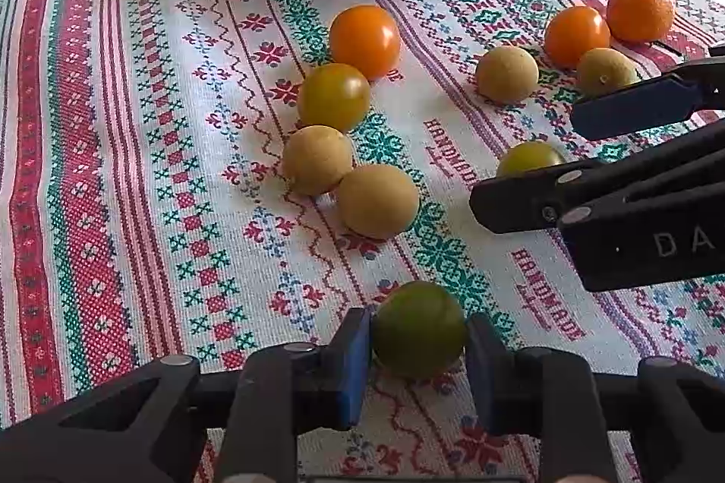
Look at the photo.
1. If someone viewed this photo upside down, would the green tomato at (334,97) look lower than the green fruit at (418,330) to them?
Yes
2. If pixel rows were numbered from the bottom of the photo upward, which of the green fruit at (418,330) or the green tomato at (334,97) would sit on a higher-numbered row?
The green tomato
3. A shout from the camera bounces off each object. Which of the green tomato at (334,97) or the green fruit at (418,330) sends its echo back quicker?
The green fruit
